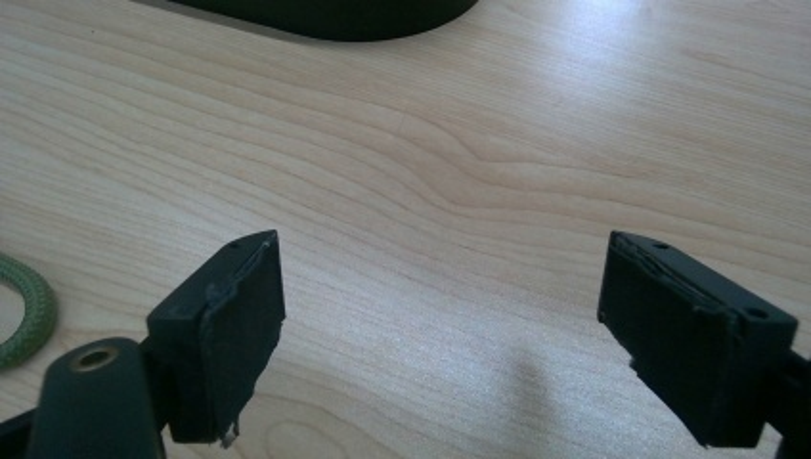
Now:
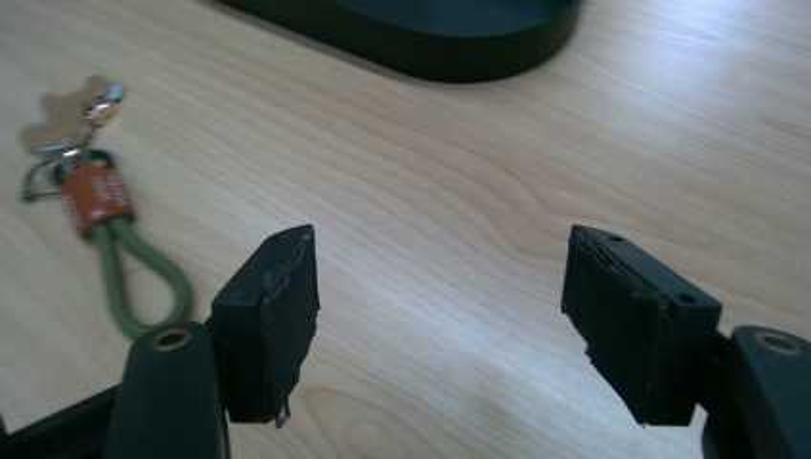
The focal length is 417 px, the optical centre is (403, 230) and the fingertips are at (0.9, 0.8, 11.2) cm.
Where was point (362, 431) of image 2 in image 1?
[286, 437]
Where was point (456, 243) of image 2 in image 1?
[381, 204]
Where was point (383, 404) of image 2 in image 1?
[310, 399]
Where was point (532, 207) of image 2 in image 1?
[463, 157]
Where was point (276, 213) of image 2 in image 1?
[166, 195]
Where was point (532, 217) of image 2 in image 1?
[464, 166]
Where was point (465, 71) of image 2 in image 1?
[377, 28]
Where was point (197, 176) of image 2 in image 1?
[64, 165]
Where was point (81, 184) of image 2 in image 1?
out of view
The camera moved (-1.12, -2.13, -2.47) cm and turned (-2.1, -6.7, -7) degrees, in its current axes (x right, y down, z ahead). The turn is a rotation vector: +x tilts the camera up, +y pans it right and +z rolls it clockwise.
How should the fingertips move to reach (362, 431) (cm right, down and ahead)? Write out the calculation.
Match in image 1: (286, 437)
Lens distortion: small
Without the rotation = (286, 437) rotated by (2.1, 6.7, 7) degrees = (316, 401)
Disparity in x = 316 - 362 = -46 px
Pixels from centre = 316 - 403 = -87 px
Depth = (focal length * move right - pixels from centre * move ahead) / disparity = (417 * (-1.12) - (-87) * (-2.47)) / (-46) = (-467.04 - 214.89) / (-46) = -681.93 / (-46) = 14.8 cm
Right of the camera = (x - centre x) * depth / focal length = (362 - 403) * 14.8 / 417 = -1.5 cm
Down from the camera = (y - centre y) * depth / focal length = (431 - 230) * 14.8 / 417 = 7.1 cm
Offset = (right, down, depth) - fingertips = (-1.5, 7.1, 14.8) - (0.9, 0.8, 11.2) = (-2.4, 6.3, 3.6) cm
Between the fingers? no
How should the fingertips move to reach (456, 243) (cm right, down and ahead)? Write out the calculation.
Match in image 1: (381, 204)
Lens distortion: small
Without the rotation = (381, 204) rotated by (2.1, 6.7, 7) degrees = (434, 189)
Disparity in y = 189 - 243 = -54 px
Pixels from centre = 189 - 230 = -41 px
Depth = (focal length * move down - pixels from centre * move ahead) / disparity = (417 * (-2.13) - (-41) * (-2.47)) / (-54) = (-888.21 - 101.27) / (-54) = -989.48 / (-54) = 18.3 cm
Right of the camera = (x - centre x) * depth / focal length = (456 - 403) * 18.3 / 417 = 2.3 cm
Down from the camera = (y - centre y) * depth / focal length = (243 - 230) * 18.3 / 417 = 0.6 cm
Offset = (right, down, depth) - fingertips = (2.3, 0.6, 18.3) - (0.9, 0.8, 11.2) = (1.4, -0.2, 7.1) cm
Between the fingers? no
